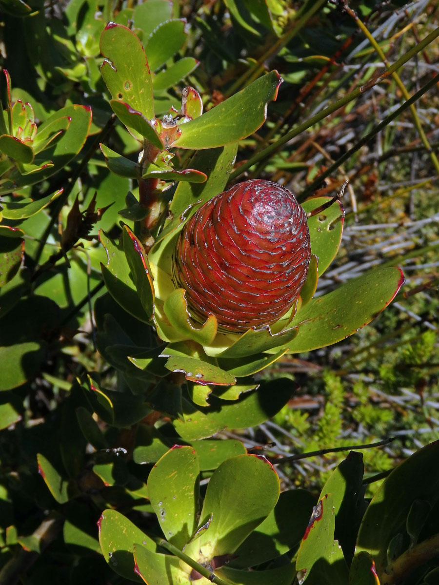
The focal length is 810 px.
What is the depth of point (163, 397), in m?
0.258
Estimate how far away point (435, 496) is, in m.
0.240
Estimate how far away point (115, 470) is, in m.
0.277
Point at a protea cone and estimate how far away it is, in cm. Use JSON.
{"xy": [244, 256], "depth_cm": 21.9}
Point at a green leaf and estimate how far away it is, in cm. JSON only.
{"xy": [345, 309], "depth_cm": 23.8}
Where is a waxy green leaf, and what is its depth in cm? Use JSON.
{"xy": [234, 410], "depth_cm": 27.7}
